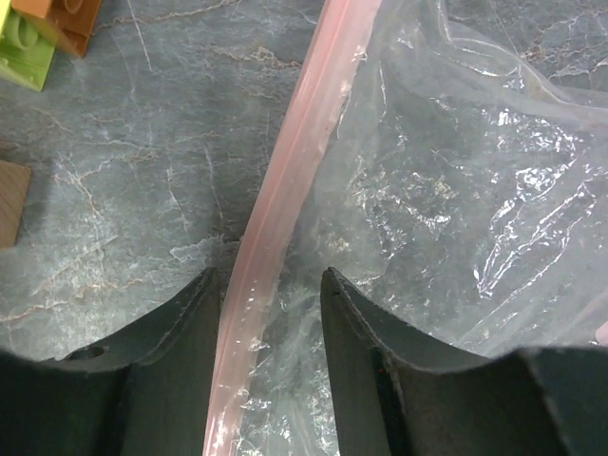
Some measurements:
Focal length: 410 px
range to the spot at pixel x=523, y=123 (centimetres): 17
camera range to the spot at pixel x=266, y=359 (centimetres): 16
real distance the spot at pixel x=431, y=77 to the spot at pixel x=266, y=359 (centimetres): 13
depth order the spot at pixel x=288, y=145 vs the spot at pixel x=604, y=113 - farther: spot at pixel x=604, y=113
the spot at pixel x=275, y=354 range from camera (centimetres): 16
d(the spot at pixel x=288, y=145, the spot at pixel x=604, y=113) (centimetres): 14
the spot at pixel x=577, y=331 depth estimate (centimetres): 18
